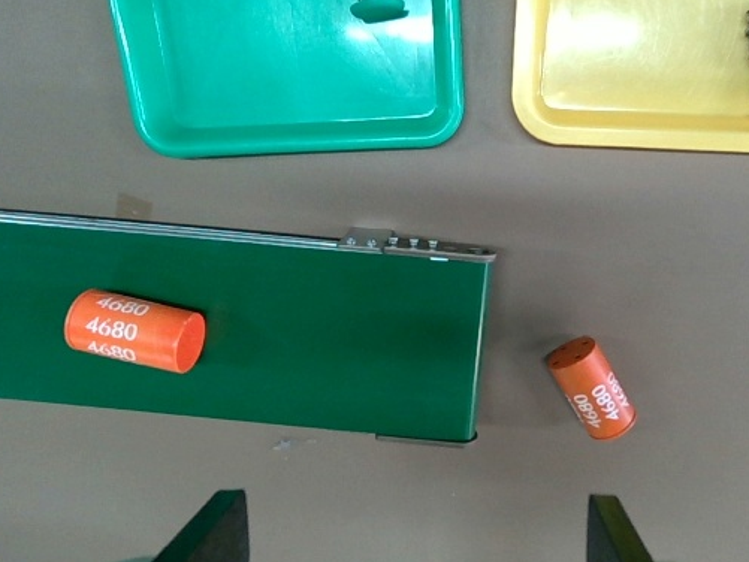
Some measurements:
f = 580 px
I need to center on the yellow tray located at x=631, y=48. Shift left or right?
Right.
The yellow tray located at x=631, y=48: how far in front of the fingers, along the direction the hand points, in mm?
About 293 mm.
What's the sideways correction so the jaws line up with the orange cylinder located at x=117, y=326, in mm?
Left: 237 mm.
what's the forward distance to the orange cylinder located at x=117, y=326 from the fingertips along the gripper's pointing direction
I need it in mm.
About 260 mm.
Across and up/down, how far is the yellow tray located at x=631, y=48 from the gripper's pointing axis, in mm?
Right: 141 mm, up: 214 mm.
